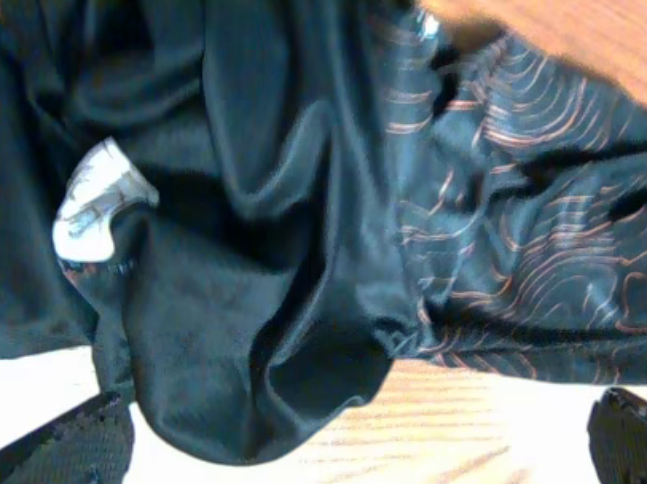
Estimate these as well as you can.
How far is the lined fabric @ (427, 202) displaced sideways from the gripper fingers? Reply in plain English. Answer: The off-center distance of the lined fabric @ (427, 202) from the gripper centerline is 2.7 centimeters right.
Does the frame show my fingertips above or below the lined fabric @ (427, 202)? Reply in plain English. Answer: The fingertips appear below the lined fabric @ (427, 202) in the frame.
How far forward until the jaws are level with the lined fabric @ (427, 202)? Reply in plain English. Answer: Counting only the direction the gripper points, the lined fabric @ (427, 202) is ahead of the jaw tips by 12.7 centimeters.
